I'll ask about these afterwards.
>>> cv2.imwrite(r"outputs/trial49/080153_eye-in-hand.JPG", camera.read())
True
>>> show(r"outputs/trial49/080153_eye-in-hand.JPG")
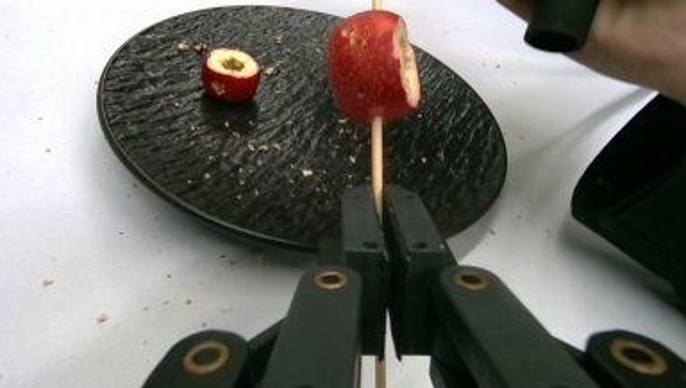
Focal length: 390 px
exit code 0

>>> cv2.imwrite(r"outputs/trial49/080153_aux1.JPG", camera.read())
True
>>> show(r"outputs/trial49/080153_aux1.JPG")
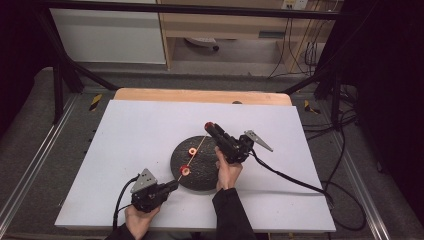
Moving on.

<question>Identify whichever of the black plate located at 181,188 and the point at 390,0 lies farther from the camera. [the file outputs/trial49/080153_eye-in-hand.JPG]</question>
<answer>the point at 390,0</answer>
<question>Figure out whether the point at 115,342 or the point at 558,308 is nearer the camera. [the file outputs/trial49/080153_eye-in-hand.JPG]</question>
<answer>the point at 115,342</answer>
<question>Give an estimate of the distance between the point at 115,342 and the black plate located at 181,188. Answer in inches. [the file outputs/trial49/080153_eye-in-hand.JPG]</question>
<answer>2.2 inches</answer>
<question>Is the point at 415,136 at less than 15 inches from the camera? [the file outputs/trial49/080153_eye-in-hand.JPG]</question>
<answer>yep</answer>
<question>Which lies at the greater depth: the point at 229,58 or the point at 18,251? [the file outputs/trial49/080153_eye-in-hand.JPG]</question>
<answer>the point at 229,58</answer>
